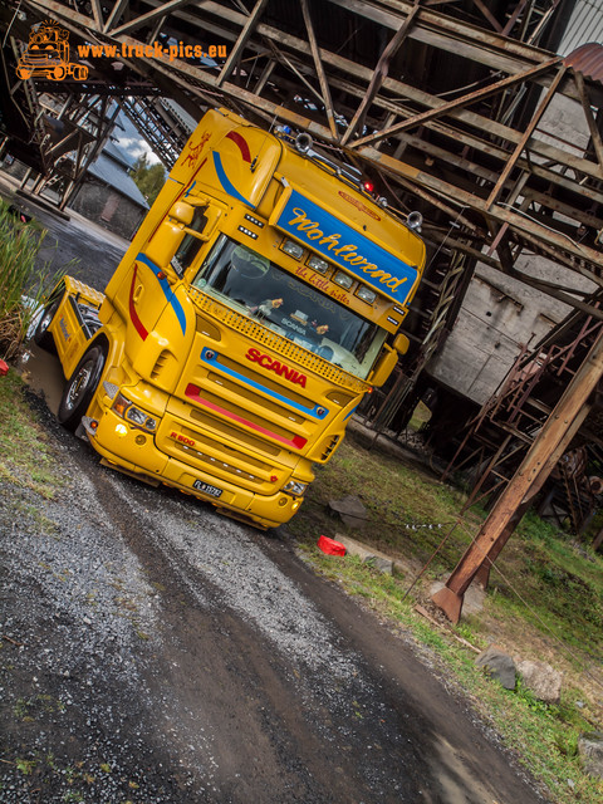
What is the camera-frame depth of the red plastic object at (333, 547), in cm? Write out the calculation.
Opposite edges: (317, 542), (345, 553)
Actual span parallel to the image plane ≈ 41.0 cm
Span in pixels = √((345 - 317)² + (553 - 542)²) = 30 px
Focal length ≈ 600 px
Depth = focal length · actual span / span in pixels = 600 · 41.0 / 30 = 820.0 cm
